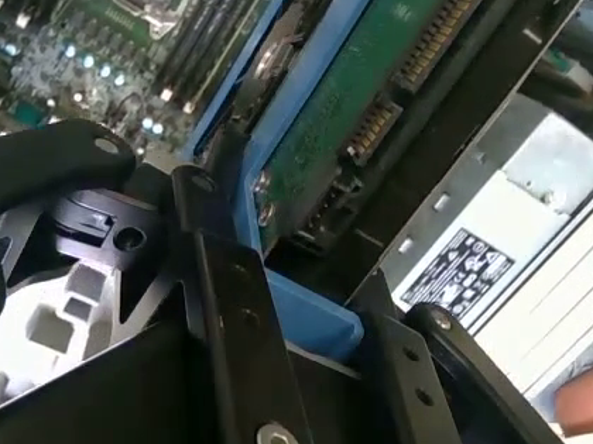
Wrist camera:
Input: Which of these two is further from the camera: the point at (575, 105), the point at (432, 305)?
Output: It's the point at (575, 105).
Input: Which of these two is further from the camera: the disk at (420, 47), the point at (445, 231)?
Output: It's the point at (445, 231).
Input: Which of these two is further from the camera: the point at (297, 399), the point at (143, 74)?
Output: It's the point at (143, 74).
